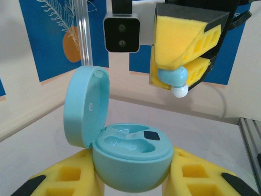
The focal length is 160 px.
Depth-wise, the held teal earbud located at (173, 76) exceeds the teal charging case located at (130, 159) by 46 millimeters.
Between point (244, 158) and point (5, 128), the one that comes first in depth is point (244, 158).
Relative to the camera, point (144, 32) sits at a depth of 197 millimeters.
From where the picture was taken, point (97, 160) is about 68 millimeters away.
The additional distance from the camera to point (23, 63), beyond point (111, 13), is 360 millimeters.
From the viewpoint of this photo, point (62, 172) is 66 millimeters away.
